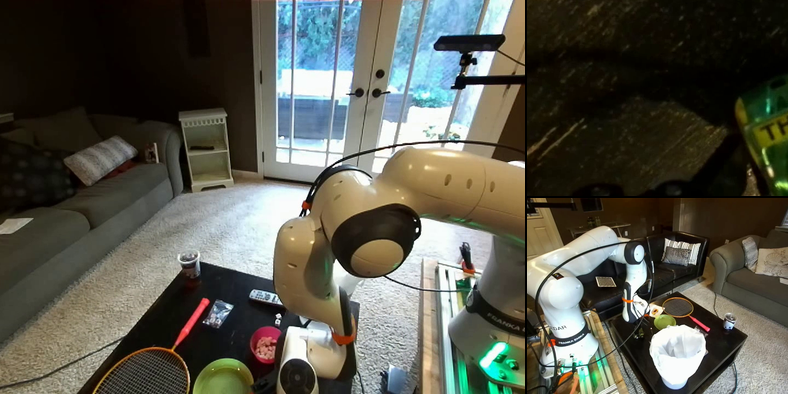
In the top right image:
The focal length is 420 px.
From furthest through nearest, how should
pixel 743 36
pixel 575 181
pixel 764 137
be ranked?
1. pixel 575 181
2. pixel 743 36
3. pixel 764 137

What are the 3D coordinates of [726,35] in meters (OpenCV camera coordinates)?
(0.028, -0.025, 0.171)

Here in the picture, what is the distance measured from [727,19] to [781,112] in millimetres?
49

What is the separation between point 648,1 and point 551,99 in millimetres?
57

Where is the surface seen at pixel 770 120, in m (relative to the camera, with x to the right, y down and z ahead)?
(0.038, 0.008, 0.141)

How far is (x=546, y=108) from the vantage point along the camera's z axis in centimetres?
18.6

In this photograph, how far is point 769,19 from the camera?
168 millimetres

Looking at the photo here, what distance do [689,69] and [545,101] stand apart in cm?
6.0

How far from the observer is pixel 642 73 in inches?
7.02

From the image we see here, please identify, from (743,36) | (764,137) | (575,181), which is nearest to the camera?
(764,137)

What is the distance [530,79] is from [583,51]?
24 millimetres

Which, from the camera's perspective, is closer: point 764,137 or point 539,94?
point 764,137

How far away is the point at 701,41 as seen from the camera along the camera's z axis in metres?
0.173

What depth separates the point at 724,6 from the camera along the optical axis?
0.169m

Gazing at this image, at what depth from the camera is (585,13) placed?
176 millimetres

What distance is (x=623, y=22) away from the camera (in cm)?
17.5

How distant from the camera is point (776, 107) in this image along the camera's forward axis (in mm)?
145

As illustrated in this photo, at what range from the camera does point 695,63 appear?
17.5 centimetres

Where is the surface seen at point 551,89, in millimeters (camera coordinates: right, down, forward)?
(-42, -3, 184)

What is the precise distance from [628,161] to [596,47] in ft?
0.163

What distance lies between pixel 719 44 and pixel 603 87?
0.166 feet
